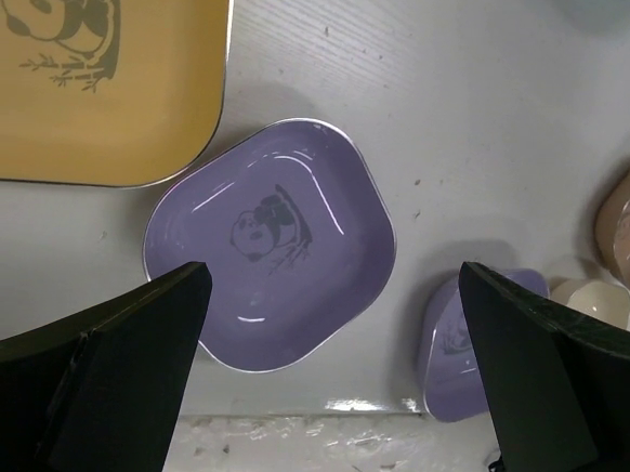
- Stitching this image onto the right end of a panorama, would the brown rounded-square plastic plate at 114,55 sit nearer the stitch line than the far edge?
- yes
- Is a leftward sweep from the image centre the one that risks meeting the brown rounded-square plastic plate at 114,55?
- yes
